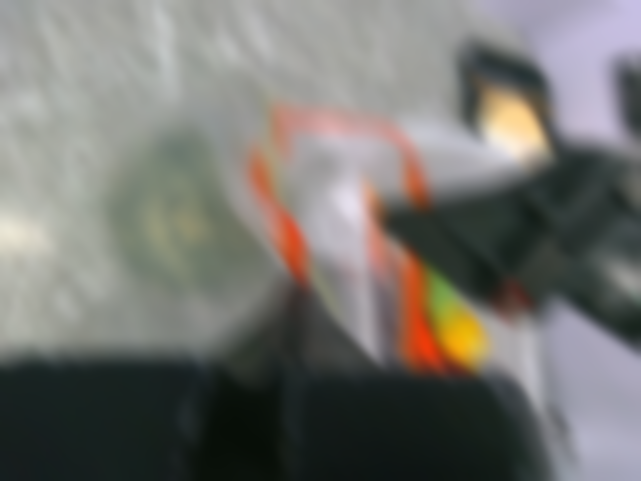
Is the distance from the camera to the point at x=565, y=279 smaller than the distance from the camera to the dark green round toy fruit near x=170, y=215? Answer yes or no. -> Yes.
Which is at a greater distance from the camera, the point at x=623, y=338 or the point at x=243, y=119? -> point at x=243, y=119
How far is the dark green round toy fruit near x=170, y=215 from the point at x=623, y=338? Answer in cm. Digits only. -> 34
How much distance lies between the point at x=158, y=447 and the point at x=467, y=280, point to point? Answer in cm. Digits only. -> 21
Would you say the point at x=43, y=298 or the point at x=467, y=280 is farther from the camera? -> point at x=43, y=298
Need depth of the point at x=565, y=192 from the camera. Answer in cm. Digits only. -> 19
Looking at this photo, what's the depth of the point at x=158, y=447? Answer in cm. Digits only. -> 3
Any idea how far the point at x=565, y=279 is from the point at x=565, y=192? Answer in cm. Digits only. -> 4
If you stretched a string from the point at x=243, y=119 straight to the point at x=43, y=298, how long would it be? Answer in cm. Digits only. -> 24
